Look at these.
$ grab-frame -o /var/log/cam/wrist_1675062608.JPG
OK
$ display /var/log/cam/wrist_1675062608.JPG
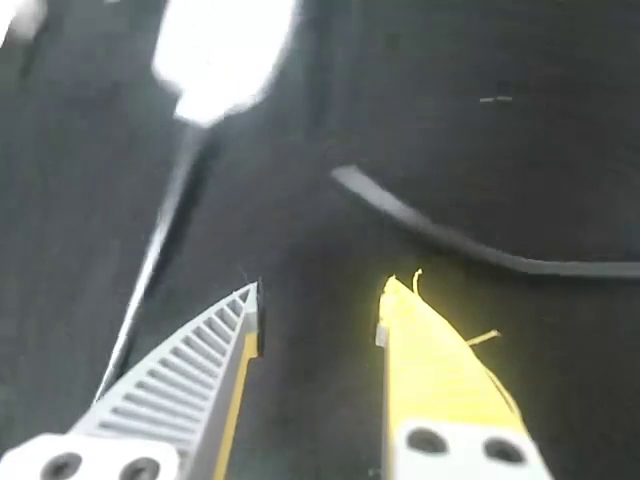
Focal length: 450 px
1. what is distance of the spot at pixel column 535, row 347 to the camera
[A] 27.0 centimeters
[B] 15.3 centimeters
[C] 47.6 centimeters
B
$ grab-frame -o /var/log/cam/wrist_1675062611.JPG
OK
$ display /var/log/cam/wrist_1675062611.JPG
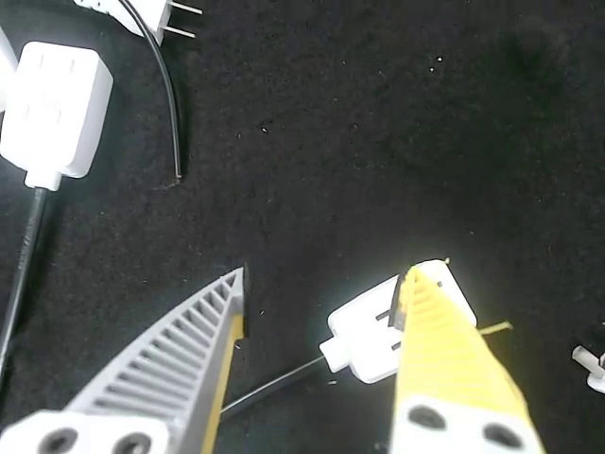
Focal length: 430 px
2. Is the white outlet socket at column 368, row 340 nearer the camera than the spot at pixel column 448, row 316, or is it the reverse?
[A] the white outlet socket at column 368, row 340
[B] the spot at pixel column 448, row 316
B
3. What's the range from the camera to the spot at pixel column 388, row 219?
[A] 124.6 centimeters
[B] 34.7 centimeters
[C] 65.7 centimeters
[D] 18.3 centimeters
D
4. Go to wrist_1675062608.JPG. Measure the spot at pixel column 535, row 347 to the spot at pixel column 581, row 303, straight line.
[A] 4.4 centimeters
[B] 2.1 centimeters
B
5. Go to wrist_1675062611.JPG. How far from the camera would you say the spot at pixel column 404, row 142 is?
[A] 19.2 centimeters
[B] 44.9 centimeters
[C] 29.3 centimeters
A
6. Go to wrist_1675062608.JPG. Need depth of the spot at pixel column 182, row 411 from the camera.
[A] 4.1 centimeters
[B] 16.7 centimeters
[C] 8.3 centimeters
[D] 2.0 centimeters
C
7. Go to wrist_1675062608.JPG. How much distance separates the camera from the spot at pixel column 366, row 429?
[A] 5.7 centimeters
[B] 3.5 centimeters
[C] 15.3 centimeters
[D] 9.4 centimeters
C
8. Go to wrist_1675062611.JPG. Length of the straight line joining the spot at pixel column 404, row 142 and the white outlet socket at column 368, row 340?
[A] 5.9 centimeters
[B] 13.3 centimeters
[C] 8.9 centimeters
C
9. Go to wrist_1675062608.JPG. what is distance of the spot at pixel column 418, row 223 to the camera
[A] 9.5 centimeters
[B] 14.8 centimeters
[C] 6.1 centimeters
B
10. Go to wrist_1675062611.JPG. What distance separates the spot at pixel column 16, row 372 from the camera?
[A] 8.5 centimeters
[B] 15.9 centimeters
B
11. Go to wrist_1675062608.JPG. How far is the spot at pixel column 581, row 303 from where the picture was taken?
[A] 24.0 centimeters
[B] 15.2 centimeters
B
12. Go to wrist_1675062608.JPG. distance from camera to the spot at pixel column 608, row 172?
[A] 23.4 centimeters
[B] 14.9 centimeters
B
